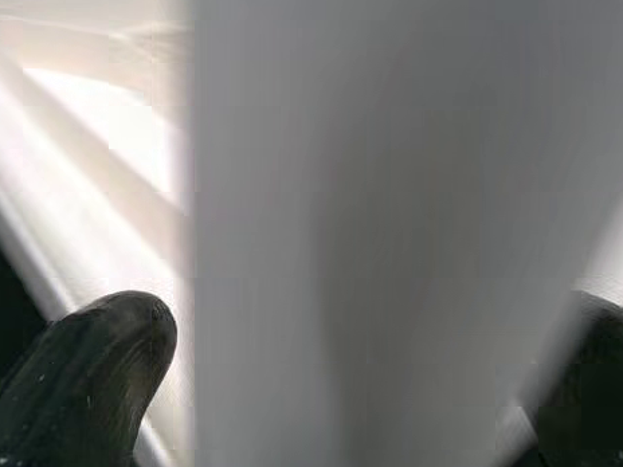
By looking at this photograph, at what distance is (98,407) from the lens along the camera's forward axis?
67 millimetres

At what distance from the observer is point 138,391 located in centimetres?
8.2

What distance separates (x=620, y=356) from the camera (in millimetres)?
76

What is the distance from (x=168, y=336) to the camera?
0.305 feet

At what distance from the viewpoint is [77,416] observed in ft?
0.200

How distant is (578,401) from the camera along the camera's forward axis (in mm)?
81

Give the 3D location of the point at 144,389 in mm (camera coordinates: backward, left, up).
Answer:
(-86, 27, -26)

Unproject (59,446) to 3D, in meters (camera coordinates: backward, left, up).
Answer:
(-0.056, 0.027, -0.023)

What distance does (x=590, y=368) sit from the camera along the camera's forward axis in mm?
78

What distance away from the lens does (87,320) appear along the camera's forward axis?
2.99 inches

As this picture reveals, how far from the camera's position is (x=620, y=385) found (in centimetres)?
7.5
